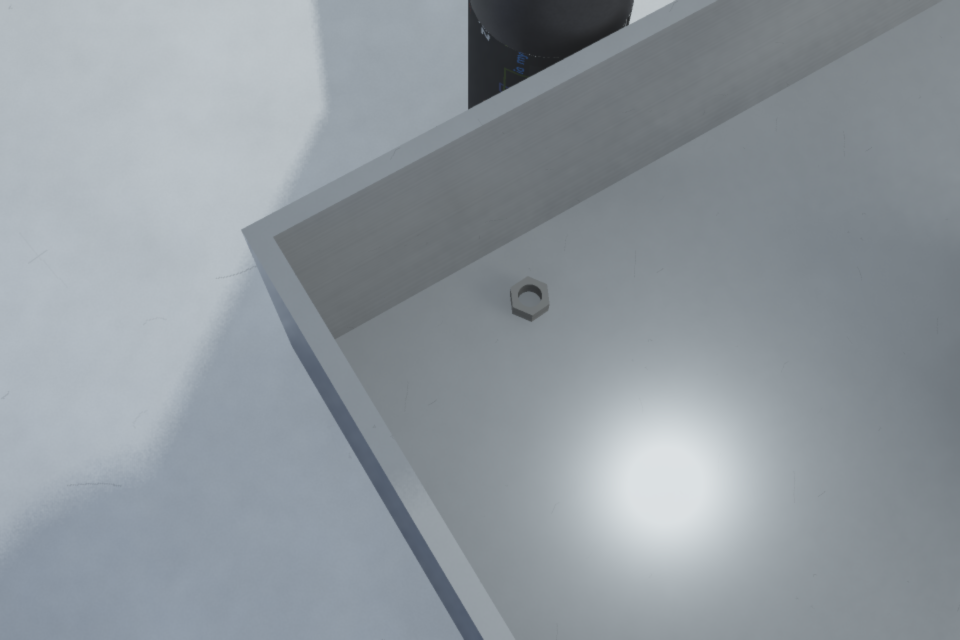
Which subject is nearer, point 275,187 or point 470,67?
point 470,67

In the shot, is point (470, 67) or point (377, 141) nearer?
point (470, 67)

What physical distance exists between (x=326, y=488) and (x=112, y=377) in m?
0.106

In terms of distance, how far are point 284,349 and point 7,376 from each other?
0.119 m

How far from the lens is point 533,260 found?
51.2 centimetres

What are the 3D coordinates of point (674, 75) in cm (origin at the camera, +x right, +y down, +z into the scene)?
(7.8, -9.8, 45.9)

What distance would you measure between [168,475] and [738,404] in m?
0.243

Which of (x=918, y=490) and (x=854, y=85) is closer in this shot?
(x=918, y=490)

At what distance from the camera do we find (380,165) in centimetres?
39.7

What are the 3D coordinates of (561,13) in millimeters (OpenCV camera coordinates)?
(29, -109, 406)

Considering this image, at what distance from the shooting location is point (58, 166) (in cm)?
53.0

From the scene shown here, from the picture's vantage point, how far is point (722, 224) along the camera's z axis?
52.0cm

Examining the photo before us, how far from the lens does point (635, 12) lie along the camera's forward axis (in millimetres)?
563

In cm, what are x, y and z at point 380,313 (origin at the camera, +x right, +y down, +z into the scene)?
(-4.4, -0.3, 50.2)

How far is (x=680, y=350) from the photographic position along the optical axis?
1.634 ft

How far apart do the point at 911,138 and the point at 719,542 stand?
215 millimetres

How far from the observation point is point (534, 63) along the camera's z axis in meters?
0.431

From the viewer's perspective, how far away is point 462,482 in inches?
18.77

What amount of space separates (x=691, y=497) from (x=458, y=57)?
0.236 meters

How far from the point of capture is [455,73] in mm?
550

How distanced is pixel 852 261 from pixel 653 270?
90mm
